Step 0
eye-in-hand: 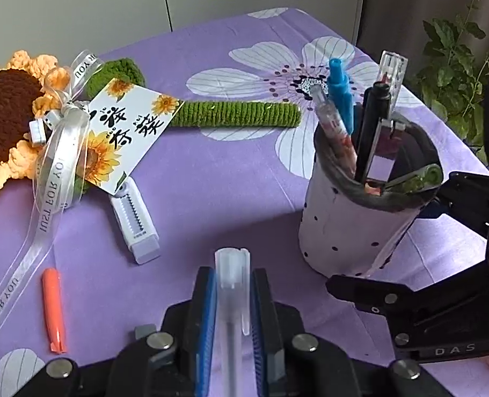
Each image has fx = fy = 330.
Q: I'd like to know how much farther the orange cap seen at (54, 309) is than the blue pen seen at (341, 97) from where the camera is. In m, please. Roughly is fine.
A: 0.06
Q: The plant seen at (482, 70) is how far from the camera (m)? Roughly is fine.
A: 0.47
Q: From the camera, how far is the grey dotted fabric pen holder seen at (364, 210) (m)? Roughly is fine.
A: 0.15
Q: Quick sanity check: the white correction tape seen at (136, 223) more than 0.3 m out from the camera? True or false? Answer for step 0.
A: False.
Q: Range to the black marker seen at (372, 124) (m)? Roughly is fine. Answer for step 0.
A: 0.13
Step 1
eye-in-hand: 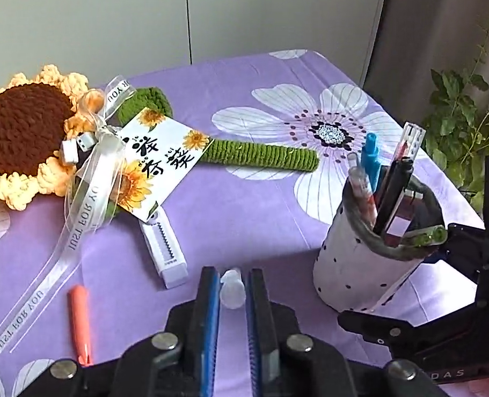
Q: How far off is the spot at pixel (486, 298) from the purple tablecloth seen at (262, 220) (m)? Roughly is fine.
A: 0.20
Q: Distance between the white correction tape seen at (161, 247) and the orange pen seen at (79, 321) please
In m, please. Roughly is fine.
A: 0.09
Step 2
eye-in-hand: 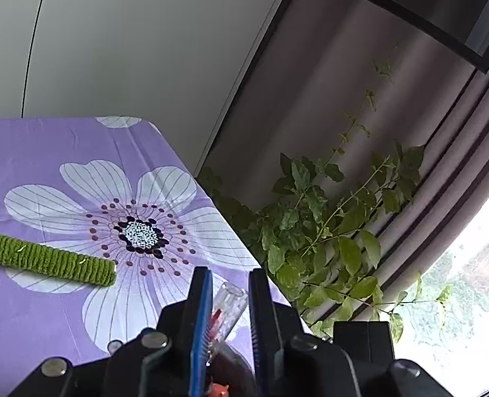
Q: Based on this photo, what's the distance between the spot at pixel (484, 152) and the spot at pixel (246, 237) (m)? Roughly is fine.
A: 0.51
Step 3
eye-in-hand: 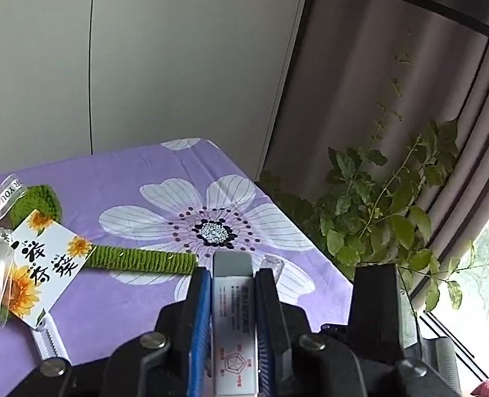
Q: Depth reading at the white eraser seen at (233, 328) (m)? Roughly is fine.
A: 0.11
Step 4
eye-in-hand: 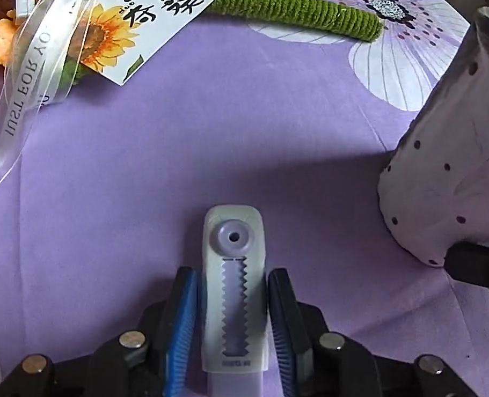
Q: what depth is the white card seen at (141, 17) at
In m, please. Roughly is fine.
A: 0.17
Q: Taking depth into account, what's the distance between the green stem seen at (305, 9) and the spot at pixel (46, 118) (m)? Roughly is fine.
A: 0.18
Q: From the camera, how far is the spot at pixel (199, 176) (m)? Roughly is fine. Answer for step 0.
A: 0.28
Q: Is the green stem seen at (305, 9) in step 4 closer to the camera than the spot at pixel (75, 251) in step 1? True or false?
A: True.
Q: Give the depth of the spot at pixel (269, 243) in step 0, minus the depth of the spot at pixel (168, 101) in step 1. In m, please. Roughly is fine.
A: -0.17
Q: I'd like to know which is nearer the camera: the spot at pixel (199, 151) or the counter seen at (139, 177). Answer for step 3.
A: counter seen at (139, 177)
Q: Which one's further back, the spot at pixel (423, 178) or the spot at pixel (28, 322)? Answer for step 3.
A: spot at pixel (423, 178)
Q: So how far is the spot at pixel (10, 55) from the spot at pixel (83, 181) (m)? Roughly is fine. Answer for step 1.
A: 0.48
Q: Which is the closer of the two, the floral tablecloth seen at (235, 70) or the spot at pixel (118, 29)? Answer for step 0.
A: floral tablecloth seen at (235, 70)
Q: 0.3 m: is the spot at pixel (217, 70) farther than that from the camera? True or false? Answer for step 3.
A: True.
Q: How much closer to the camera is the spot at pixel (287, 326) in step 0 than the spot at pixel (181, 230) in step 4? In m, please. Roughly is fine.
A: 0.05
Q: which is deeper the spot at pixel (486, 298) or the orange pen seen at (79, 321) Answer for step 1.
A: orange pen seen at (79, 321)
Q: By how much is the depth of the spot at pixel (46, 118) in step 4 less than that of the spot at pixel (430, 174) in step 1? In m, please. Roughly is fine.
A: 0.18
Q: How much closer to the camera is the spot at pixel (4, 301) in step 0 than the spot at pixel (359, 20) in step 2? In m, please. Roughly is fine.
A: 0.43
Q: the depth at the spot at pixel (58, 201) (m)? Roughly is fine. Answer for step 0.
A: 0.24
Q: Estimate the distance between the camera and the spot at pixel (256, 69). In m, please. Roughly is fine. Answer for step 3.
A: 0.81
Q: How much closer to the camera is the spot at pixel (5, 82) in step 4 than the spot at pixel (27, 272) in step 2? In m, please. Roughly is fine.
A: 0.08
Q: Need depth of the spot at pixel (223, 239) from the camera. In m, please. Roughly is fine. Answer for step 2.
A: 0.35
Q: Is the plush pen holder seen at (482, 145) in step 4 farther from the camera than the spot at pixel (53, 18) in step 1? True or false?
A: False.
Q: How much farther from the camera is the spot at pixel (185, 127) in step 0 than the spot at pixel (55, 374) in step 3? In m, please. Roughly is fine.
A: 0.25
